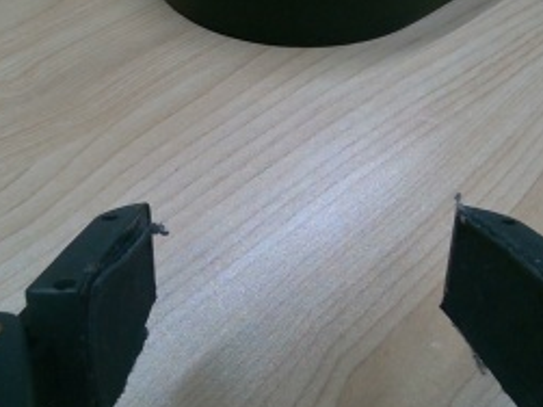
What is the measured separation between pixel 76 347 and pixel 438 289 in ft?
0.332

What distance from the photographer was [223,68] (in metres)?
0.189

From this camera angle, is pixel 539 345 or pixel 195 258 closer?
pixel 539 345

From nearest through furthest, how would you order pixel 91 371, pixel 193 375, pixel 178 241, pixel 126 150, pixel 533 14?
pixel 91 371, pixel 193 375, pixel 178 241, pixel 126 150, pixel 533 14

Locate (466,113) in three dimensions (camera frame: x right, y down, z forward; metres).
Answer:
(0.072, -0.033, 0.176)

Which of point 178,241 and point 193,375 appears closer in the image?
point 193,375

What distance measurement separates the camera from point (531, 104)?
0.179 meters

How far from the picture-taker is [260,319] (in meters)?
0.128

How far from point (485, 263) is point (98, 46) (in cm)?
17.4

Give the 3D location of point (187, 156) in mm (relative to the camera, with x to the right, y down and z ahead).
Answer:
(-29, -16, 161)

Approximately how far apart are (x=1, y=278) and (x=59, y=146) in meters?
0.052

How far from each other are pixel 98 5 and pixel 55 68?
0.046 m

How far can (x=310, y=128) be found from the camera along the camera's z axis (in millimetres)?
170

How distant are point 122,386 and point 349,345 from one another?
0.213ft

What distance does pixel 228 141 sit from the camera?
0.165m

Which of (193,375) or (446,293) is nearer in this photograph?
(446,293)

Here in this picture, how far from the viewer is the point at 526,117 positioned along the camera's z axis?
0.575 ft

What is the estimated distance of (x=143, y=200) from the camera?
0.492 ft

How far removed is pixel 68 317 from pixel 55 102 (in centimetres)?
13.3

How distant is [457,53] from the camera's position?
19.7cm

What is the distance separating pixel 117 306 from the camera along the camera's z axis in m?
0.077

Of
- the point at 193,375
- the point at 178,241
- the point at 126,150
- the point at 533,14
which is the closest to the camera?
the point at 193,375

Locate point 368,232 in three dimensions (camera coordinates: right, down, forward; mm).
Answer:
(30, 9, 145)
